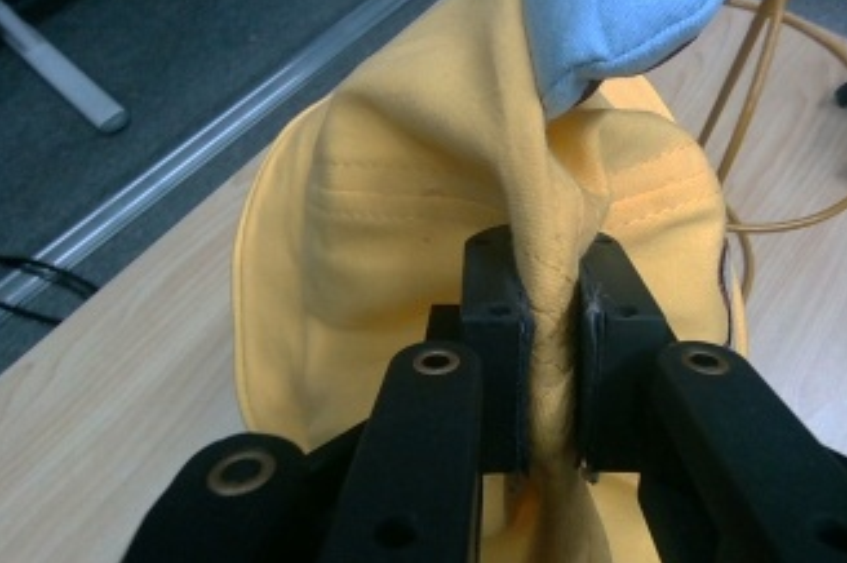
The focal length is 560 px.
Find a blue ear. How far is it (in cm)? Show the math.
Position in the image: (623, 9)
Endpoints: (528, 32), (701, 32)
Size in the image = 701 - 528 = 173 px
Physical size ~ 2.7 cm
Distance = focal length * physical size / size in the image = 560 * 2.7 / 173 = 8.7 cm
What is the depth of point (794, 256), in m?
0.442
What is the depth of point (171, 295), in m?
0.437
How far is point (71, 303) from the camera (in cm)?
108.1
